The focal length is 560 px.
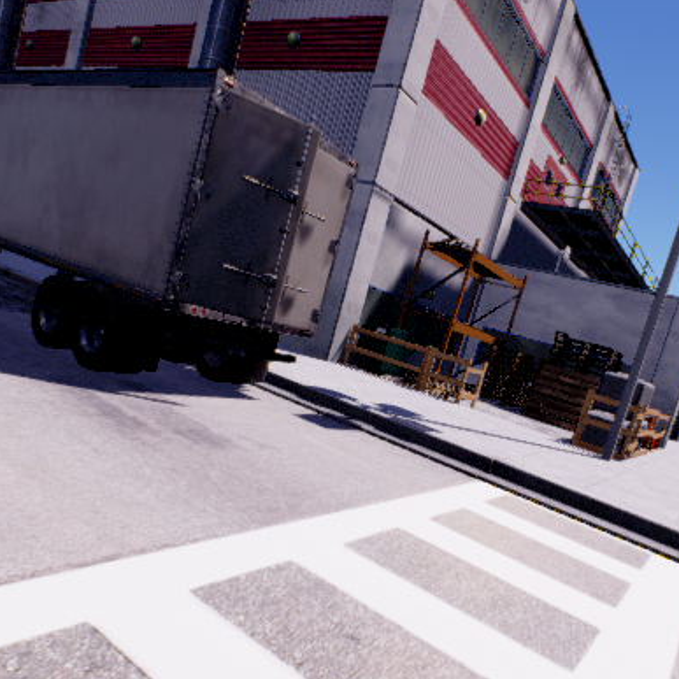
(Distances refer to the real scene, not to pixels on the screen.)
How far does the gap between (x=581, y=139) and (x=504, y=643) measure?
2799cm

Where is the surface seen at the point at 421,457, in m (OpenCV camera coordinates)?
(1.24, 1.76, 8.03)

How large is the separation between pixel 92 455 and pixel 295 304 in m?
4.39

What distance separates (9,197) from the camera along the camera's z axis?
1034cm

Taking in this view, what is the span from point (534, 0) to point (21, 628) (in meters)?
23.0

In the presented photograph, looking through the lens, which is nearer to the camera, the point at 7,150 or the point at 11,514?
the point at 11,514

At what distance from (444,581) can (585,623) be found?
110 cm

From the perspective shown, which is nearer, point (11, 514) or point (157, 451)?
point (11, 514)

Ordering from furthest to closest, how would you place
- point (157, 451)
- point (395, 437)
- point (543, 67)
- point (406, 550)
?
point (543, 67) > point (395, 437) > point (157, 451) > point (406, 550)

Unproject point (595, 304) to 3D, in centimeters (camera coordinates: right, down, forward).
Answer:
(916, -120, 1913)

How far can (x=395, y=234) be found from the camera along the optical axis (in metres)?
17.1

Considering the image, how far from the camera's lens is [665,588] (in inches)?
193

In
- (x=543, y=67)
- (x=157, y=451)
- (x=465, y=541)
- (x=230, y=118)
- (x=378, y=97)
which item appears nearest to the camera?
(x=465, y=541)

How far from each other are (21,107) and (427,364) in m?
9.54

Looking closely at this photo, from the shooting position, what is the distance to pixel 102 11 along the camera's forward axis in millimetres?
24972

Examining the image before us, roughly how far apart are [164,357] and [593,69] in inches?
950

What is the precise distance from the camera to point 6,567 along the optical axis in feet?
9.99

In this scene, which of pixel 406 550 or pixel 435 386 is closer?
pixel 406 550

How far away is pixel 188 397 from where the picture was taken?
810 cm

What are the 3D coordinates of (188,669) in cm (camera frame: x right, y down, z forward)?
(-67, 150, 251)

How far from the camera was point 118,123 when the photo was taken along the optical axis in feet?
27.7

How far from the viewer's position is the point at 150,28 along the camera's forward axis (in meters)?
22.9

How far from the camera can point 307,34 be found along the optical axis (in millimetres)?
17917
